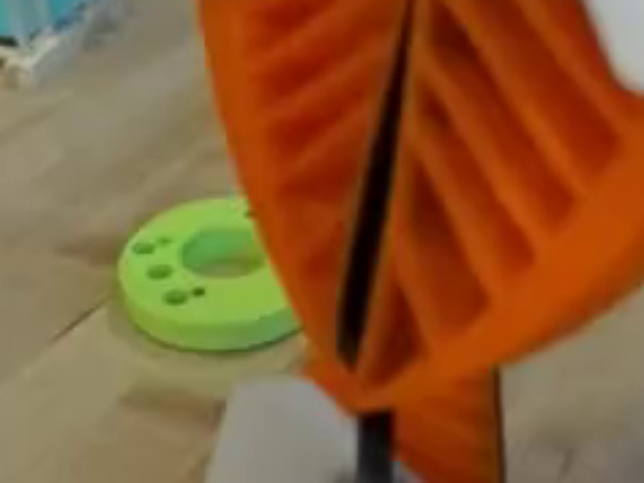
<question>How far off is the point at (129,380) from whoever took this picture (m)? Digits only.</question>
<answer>0.412</answer>
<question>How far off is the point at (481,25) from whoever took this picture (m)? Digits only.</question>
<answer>0.120</answer>
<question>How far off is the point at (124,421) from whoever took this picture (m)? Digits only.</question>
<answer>0.394</answer>
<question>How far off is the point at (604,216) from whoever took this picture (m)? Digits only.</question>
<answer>0.112</answer>
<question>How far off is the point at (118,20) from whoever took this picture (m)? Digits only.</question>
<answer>0.687</answer>
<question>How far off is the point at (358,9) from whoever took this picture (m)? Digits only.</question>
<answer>0.136</answer>
